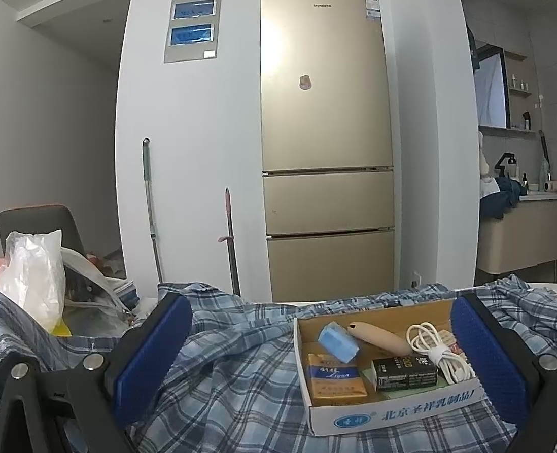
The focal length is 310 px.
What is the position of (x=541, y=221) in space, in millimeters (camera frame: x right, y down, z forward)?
(1413, 0, 1253)

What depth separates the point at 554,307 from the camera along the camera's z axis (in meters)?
0.295

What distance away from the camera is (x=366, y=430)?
0.754 feet

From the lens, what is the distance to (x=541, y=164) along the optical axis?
5.322 feet

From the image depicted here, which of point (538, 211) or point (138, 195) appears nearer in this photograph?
point (538, 211)

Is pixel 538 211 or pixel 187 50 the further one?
pixel 187 50

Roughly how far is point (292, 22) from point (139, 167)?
1.155 meters

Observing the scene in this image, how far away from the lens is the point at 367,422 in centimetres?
22.5

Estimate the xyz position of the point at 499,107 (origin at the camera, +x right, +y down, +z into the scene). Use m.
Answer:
(1.496, -0.809, 1.627)

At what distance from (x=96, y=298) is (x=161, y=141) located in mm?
1422

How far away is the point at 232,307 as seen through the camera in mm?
525

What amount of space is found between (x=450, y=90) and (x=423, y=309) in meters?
1.237

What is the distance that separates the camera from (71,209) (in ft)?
8.960

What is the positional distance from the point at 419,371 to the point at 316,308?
246 mm

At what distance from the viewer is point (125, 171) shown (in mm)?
1679

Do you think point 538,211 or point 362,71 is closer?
point 362,71

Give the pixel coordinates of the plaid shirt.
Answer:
(241,410)

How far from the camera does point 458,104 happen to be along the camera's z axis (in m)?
1.195
